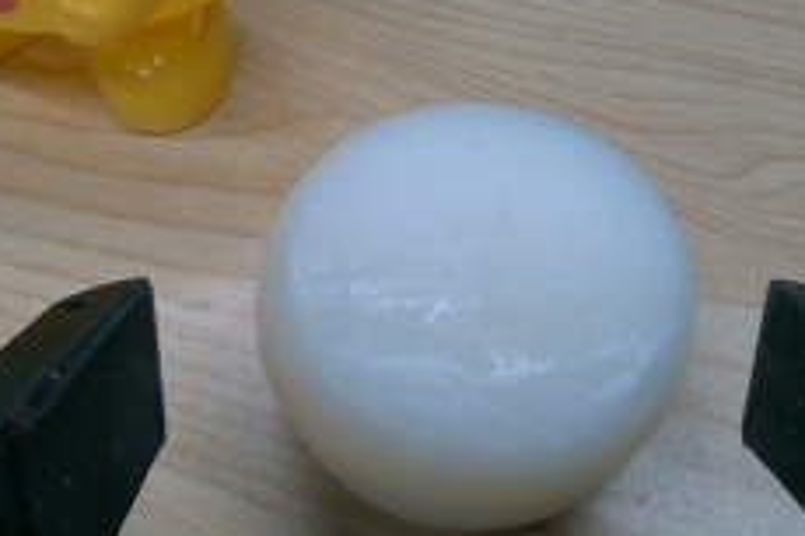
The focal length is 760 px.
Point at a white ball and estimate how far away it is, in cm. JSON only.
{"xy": [477, 285], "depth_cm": 10.6}
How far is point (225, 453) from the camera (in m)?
0.13
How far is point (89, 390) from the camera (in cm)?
7.7
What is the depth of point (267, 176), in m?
0.16
